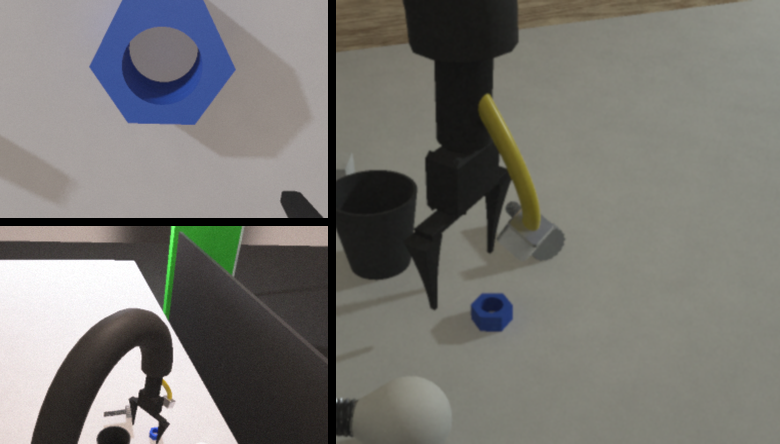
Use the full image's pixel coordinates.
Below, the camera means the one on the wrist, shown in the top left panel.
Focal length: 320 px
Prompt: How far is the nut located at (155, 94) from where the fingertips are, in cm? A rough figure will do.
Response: It's 3 centimetres.

